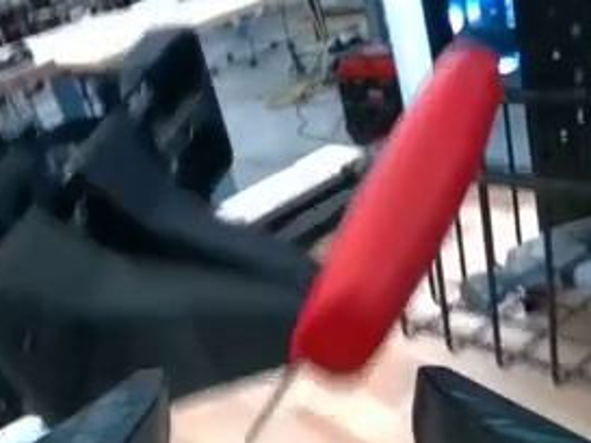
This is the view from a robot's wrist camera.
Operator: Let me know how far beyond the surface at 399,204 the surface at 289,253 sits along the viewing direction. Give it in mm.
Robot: 51 millimeters.
